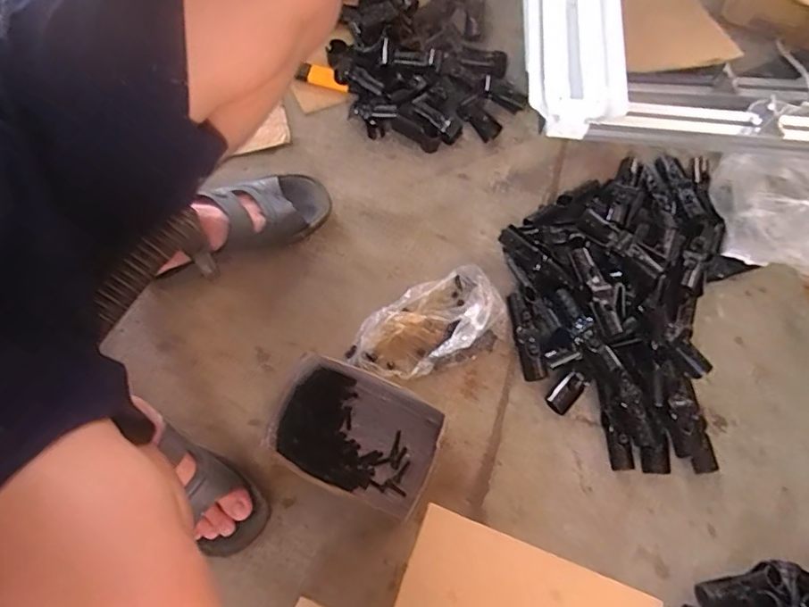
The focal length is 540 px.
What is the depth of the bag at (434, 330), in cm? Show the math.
Edges: (346, 362), (500, 294)
Actual size ≈ 23.1 cm
Apparent size = sqrt((500 - 346)^2 + (362 - 294)^2) = 168 px
Distance from the camera = focal length * actual size / apparent size = 540 * 23.1 / 168 = 74.2 cm
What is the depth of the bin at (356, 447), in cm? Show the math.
Edges: (279, 401), (431, 469)
Actual size ≈ 21.0 cm
Apparent size = sqrt((431 - 279)^2 + (469 - 401)^2) = 167 px
Distance from the camera = focal length * actual size / apparent size = 540 * 21.0 / 167 = 67.9 cm
